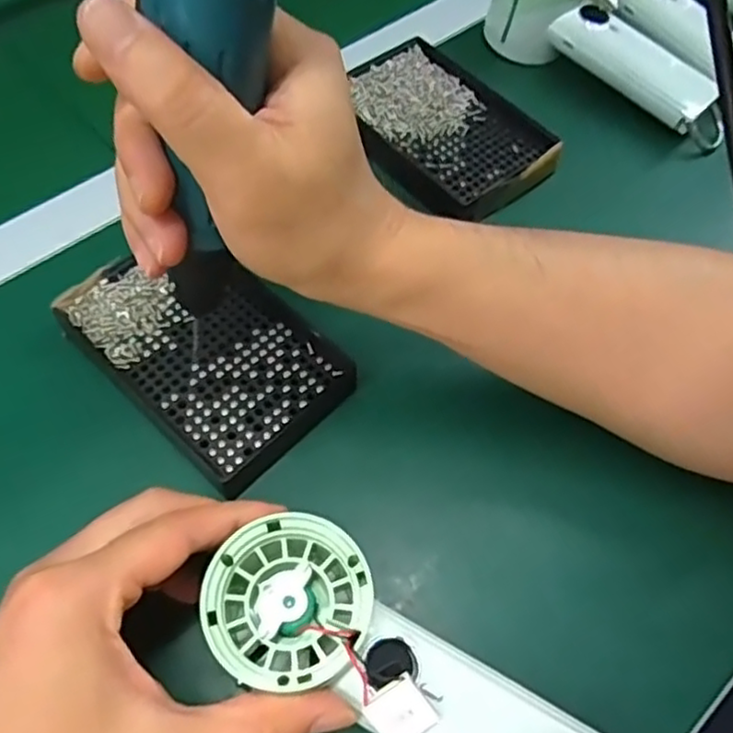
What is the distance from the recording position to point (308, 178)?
0.710ft

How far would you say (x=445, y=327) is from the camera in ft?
0.91

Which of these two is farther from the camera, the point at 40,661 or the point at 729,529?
the point at 729,529

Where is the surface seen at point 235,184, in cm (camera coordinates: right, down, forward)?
(-4.0, -5.6, 20.6)

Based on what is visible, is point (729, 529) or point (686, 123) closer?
point (729, 529)

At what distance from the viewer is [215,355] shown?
13.70 inches

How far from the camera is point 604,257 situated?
0.27 meters

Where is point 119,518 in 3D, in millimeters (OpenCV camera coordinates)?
(-93, 57, 253)

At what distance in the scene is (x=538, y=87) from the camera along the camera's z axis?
514mm

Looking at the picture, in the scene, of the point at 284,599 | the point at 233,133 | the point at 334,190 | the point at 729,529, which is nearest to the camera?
the point at 233,133

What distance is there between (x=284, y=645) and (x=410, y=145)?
311 mm

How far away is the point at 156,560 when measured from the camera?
0.23 meters

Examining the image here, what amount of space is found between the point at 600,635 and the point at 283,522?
0.526 feet

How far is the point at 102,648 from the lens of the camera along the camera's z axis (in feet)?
0.70

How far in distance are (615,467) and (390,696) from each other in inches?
6.09

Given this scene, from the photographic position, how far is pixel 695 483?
31.3 cm

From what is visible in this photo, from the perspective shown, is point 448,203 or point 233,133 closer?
point 233,133

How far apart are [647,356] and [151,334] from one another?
0.788ft

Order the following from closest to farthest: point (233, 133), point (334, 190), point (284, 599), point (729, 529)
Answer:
1. point (233, 133)
2. point (334, 190)
3. point (284, 599)
4. point (729, 529)

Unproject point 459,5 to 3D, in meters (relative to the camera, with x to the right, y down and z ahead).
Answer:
(0.071, -0.274, 0.510)

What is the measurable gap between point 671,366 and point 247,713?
201mm

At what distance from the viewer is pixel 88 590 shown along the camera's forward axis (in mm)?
215

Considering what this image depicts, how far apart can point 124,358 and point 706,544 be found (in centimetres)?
29.7
